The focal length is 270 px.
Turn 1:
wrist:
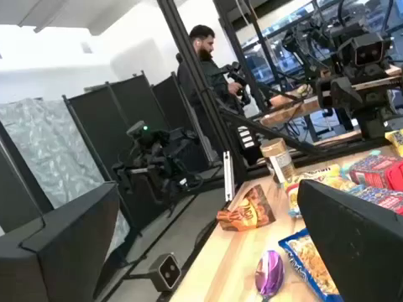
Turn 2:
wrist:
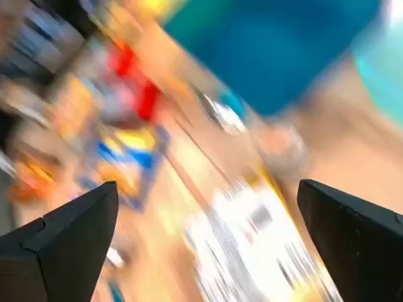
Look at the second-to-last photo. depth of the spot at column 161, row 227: 319 cm
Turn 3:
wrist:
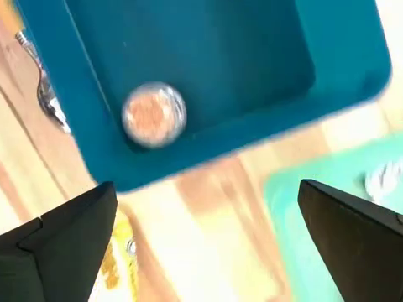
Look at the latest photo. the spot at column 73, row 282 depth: 7 cm
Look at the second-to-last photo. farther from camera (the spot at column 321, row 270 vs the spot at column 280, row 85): The spot at column 280, row 85
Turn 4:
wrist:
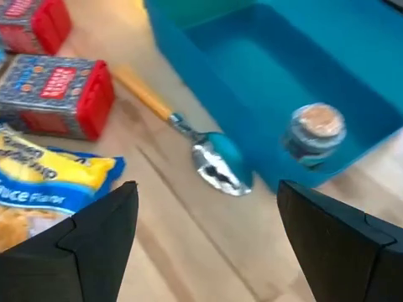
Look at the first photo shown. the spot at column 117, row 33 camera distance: 396 cm
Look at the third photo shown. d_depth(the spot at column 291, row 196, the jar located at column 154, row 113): 8 cm
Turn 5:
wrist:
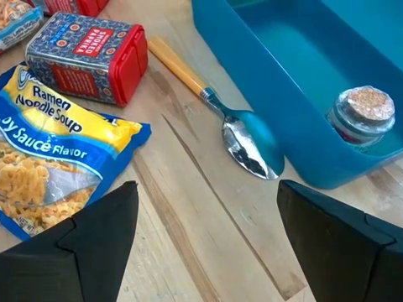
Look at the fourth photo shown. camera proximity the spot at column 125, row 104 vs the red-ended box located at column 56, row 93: The red-ended box located at column 56, row 93
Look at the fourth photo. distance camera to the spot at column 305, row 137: 20 cm
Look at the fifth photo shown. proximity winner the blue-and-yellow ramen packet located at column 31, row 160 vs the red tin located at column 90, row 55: The blue-and-yellow ramen packet
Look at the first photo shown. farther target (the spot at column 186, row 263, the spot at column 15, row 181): The spot at column 15, row 181
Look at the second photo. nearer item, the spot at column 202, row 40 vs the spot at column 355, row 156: The spot at column 355, row 156
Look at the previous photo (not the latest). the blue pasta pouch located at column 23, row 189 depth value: 19 cm
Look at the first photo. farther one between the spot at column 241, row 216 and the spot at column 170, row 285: The spot at column 241, row 216
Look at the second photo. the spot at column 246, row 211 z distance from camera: 24 cm
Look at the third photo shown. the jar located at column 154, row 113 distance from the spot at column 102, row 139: 5 cm
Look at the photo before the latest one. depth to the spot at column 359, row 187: 24 cm
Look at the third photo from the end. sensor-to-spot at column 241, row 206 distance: 24 cm
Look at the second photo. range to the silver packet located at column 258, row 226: 22 cm
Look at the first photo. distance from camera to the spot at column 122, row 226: 311 cm
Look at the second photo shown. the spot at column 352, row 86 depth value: 28 cm
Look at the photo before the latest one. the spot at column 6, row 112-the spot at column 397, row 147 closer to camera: The spot at column 6, row 112
